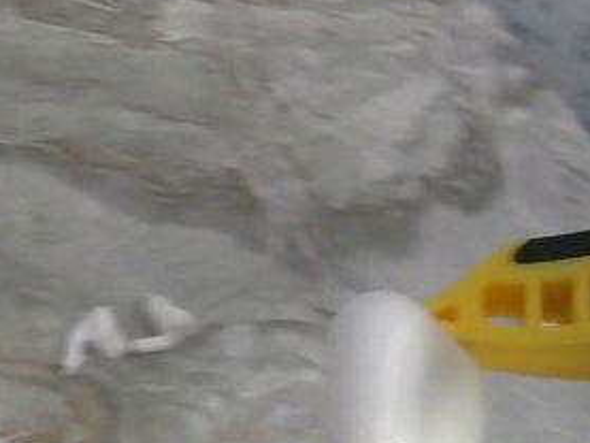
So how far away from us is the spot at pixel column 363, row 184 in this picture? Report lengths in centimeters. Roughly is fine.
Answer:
approximately 52 centimeters
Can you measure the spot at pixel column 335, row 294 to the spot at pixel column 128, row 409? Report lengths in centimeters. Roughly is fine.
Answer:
approximately 15 centimeters
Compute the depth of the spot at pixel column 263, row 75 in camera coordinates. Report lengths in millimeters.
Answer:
approximately 514 millimeters
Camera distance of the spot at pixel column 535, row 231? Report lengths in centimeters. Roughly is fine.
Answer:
approximately 61 centimeters
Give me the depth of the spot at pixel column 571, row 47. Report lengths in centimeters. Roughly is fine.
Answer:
approximately 80 centimeters
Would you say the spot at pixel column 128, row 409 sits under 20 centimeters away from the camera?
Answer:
no
